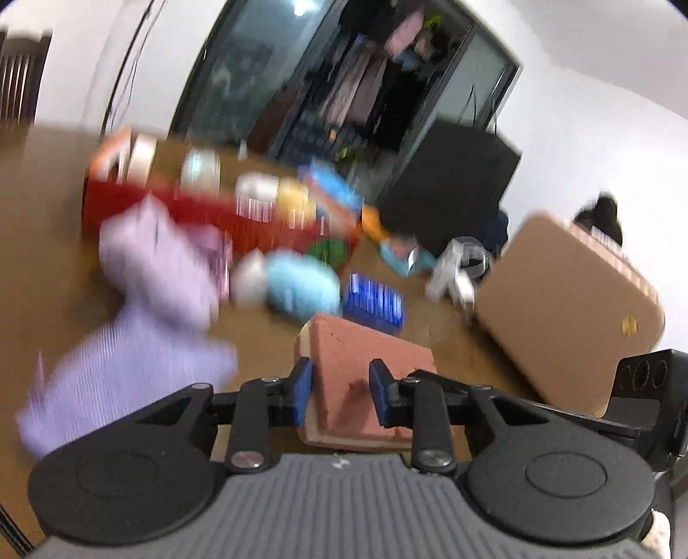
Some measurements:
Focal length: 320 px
Operator: What distance is the blue tissue pack at (374, 301) from the camera at, in centimetres? Digits only.
Robot: 36.1
Operator: what is distance of the blue plush at (301, 288) to the camera
[centimetres] Digits only.
Robot: 29.5
Operator: Camera distance of the lavender knit pouch at (125, 379), in centimetres? Digits only.
Robot: 13.6
Operator: Distance, the red box at (267, 228) to the blue plush at (301, 288), in centimetres? Digits only.
Robot: 8.1
Operator: i need the depth for the red box at (267, 228)
[centimetres] Digits only.
Robot: 32.6
